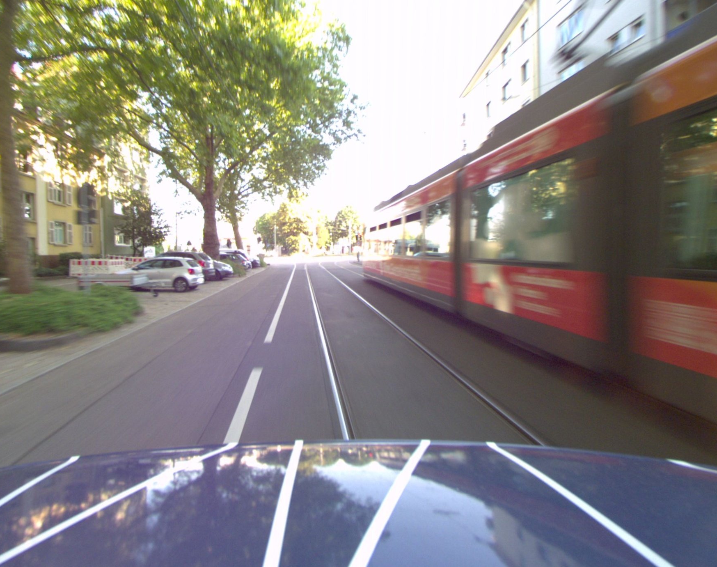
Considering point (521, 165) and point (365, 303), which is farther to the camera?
point (365, 303)

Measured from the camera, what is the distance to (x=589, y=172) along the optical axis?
3951 millimetres

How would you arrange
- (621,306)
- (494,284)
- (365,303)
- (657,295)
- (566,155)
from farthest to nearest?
(365,303) → (494,284) → (566,155) → (621,306) → (657,295)

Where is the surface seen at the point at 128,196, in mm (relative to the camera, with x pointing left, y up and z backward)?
(21415, 7996, -31087)

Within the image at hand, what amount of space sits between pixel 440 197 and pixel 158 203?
29908mm

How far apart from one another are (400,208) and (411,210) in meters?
1.10

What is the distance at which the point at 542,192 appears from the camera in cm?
479

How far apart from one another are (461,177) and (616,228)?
3.53 m

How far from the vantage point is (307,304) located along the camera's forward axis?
35.3ft

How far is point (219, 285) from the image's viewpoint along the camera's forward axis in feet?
58.9

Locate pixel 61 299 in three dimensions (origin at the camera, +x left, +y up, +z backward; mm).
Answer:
(6706, -393, -7499)

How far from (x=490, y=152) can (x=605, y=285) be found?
318 cm

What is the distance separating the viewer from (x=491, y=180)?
18.9 ft

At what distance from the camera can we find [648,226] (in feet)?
11.2

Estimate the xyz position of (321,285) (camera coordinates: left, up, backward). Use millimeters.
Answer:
(1770, -58, -16235)

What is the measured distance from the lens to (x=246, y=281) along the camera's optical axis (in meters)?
21.0

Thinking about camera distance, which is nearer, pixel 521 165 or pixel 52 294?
pixel 521 165

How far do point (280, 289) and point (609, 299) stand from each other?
13037 mm

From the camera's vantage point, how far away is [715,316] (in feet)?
9.75

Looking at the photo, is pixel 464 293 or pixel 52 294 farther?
pixel 52 294

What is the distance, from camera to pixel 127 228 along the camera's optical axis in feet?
107

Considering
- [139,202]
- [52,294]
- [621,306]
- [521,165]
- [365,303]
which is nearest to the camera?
[621,306]

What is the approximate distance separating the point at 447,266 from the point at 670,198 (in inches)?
172
